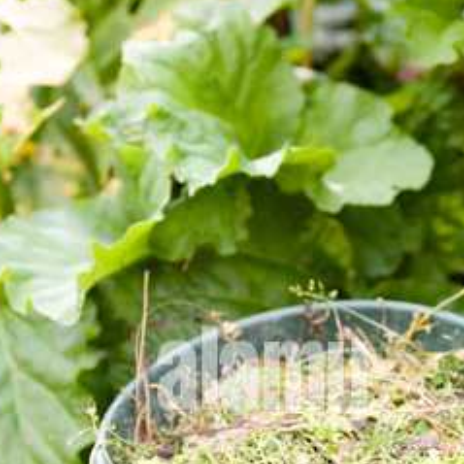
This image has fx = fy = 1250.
[request] Can you tell whether the green leaf at (x=208, y=101) is broader than 0.5 m? Yes or no?
[reply] No.
[request] Depth of the green leaf at (x=208, y=101) from the viewer (m)? Leave out the unit.
[reply] 1.43
[request] How far away does the pile of weeds at (x=321, y=443) sit from the point where this was shot (m)? Leave out the unit.
[reply] 1.16
